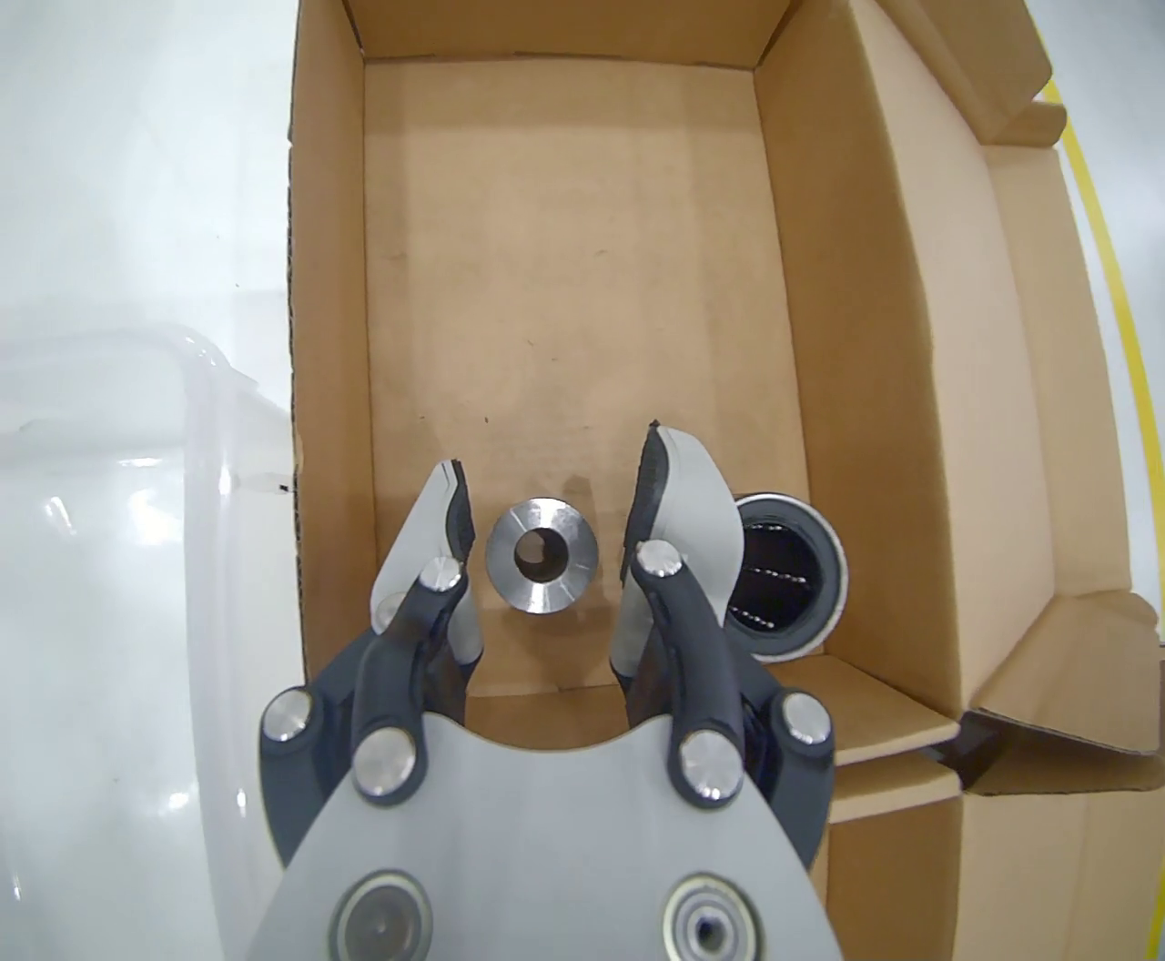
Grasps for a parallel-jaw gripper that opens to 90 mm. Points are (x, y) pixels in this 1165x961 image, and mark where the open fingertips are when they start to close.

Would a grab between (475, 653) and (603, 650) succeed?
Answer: No

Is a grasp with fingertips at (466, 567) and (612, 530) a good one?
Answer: Yes

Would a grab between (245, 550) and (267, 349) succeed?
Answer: Yes

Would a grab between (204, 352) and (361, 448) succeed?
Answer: Yes

